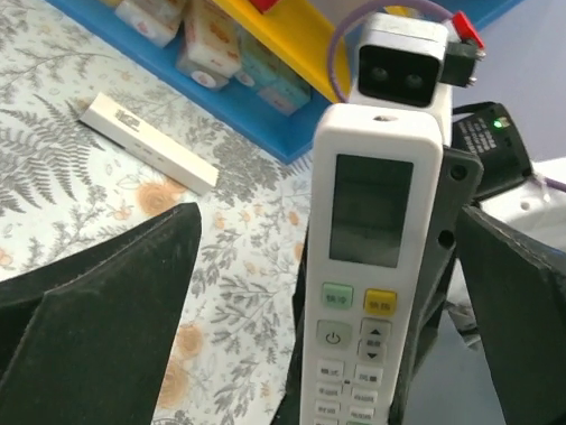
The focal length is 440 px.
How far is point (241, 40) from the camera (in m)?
0.624
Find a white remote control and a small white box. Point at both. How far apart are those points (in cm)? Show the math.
White remote control: at (369, 214), depth: about 12.8 cm
Small white box: at (148, 145), depth: about 45.0 cm
Offset in the image plane: about 20.2 cm
Depth offset = 45.0 - 12.8 = 32.2 cm
Straight-line distance = sqrt(offset in the image plane^2 + depth offset^2) = sqrt(20.2^2 + 32.2^2) = 38.0 cm
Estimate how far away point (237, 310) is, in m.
0.460
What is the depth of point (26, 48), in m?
0.423
